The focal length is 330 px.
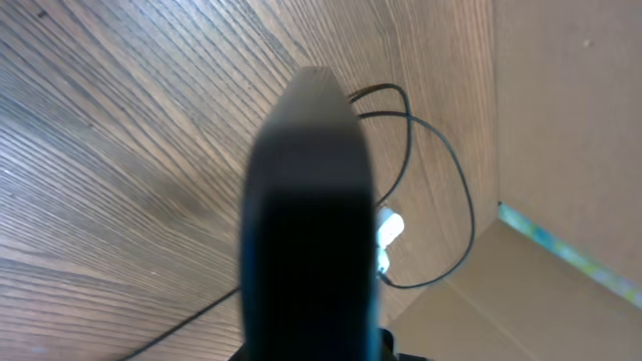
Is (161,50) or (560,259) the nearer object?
(161,50)

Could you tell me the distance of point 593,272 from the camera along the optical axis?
685 mm

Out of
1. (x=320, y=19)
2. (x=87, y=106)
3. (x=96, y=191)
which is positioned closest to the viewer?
(x=87, y=106)

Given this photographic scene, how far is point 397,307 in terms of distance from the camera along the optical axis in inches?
30.77

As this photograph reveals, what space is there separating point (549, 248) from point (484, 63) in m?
0.516

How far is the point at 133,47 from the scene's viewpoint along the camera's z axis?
231 mm

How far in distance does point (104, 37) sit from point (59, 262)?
0.195m

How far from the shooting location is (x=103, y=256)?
0.980 feet

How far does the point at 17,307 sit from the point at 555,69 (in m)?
0.643

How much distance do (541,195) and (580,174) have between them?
0.126m

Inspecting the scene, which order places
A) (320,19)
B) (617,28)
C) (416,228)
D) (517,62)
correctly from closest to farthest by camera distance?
(320,19)
(617,28)
(517,62)
(416,228)

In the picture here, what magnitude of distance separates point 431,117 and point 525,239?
1.696 ft

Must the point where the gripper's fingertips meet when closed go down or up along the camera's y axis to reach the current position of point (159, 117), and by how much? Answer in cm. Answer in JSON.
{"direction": "up", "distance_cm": 8.5}

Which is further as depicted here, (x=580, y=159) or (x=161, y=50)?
(x=580, y=159)

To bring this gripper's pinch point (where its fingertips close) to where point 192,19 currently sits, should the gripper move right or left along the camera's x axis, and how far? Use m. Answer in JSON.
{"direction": "left", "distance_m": 0.097}

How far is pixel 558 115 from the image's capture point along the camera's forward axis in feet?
1.558

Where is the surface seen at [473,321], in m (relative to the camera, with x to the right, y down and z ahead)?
(0.348, 0.322, 0.739)

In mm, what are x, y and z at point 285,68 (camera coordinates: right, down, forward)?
(-34, -105, 305)

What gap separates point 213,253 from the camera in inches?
14.59

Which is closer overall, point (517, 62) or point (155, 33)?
point (155, 33)

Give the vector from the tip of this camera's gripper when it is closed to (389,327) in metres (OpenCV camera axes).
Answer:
(0.169, 0.331, 0.711)

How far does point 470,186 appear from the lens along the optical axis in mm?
660

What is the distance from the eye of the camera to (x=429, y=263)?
747mm

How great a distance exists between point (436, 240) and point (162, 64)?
626 millimetres

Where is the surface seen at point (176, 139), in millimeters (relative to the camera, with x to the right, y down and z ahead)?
(-126, -36, 281)

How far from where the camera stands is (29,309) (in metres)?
0.285

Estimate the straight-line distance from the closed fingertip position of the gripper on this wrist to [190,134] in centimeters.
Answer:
23.5
